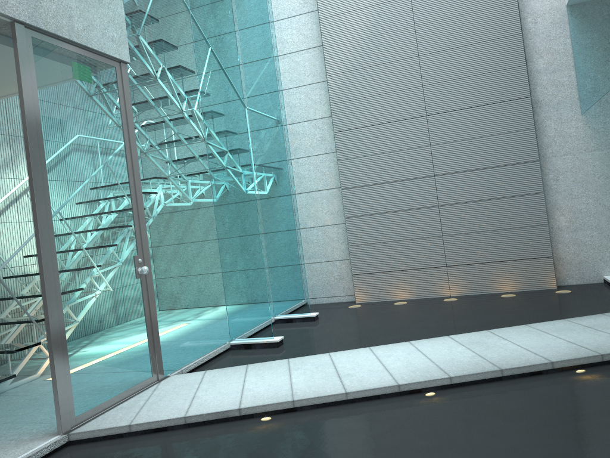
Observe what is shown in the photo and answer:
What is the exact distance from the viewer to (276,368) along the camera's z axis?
10.7 ft

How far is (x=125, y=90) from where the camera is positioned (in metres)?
3.38

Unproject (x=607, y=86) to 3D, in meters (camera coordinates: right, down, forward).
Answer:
(2.31, -0.94, 4.02)

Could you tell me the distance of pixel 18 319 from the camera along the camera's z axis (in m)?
3.98

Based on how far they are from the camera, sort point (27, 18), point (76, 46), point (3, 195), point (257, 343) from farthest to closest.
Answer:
point (3, 195), point (257, 343), point (76, 46), point (27, 18)

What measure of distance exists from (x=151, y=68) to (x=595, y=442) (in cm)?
333

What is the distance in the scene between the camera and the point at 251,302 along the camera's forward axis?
4.20 m

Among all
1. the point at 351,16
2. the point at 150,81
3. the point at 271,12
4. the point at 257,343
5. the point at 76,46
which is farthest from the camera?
the point at 351,16

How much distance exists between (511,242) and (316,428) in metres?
3.47

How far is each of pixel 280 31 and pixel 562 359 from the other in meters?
4.68

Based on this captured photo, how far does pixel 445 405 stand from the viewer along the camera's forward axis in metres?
2.48

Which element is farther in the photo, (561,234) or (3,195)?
(561,234)

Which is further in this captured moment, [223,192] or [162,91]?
[223,192]

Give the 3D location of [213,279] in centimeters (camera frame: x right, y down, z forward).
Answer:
(-72, 54, 414)

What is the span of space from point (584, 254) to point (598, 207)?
47cm

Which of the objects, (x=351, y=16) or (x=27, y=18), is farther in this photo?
(x=351, y=16)

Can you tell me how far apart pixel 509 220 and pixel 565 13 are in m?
2.09

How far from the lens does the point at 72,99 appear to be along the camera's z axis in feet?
9.63

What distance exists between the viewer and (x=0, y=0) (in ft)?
8.26

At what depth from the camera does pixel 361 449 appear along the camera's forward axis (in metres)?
2.12

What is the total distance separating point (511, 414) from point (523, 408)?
8 centimetres

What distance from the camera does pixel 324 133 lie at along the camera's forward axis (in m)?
5.95

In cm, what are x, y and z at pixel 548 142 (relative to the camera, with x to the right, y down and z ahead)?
(241, -67, 523)
